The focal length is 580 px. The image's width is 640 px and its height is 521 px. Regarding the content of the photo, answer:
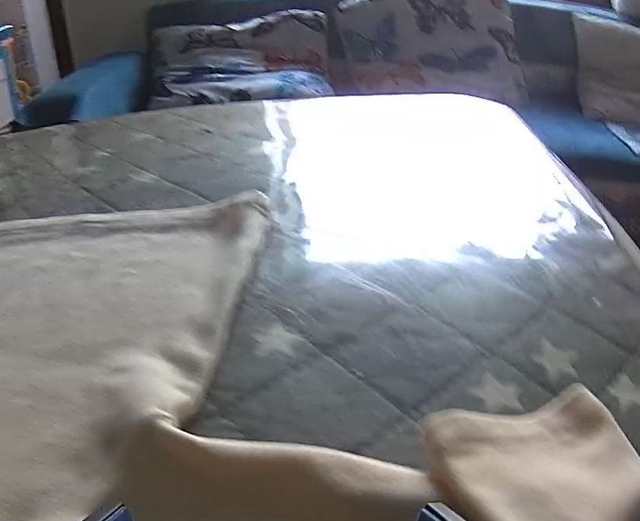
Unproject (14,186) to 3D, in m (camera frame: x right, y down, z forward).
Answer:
(-0.276, -0.078, 0.474)

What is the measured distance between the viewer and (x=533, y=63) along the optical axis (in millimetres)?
1924

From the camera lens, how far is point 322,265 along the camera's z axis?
316 millimetres

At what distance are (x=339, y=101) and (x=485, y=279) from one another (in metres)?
0.378

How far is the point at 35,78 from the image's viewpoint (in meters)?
3.945

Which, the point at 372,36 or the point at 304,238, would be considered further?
the point at 372,36

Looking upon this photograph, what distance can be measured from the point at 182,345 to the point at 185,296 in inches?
1.67

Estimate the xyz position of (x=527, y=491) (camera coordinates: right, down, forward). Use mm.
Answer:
(65, 68, 158)

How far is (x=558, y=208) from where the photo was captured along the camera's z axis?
0.382m

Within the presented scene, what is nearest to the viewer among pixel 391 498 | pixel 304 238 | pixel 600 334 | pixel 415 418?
pixel 391 498

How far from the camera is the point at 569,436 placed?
18.2 centimetres

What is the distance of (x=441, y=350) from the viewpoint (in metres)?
0.251

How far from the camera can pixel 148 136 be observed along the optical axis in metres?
0.553

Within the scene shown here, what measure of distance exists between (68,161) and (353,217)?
0.310 meters

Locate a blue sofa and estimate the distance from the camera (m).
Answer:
(555, 133), 1.592 m

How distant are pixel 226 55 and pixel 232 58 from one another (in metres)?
0.027

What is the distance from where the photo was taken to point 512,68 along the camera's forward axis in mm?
1843

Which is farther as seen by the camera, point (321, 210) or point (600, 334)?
point (321, 210)
